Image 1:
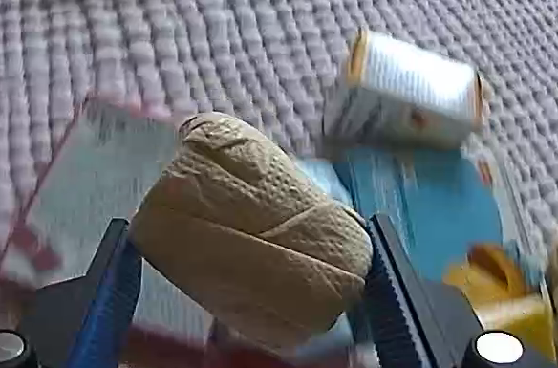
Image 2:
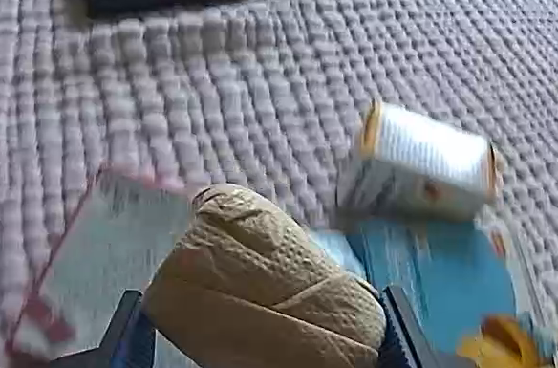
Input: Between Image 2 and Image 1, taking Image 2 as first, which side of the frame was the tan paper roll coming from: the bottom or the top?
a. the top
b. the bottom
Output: b
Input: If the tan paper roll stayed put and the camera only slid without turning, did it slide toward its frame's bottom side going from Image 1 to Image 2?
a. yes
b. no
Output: b
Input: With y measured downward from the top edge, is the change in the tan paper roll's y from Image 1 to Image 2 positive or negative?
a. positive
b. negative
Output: a
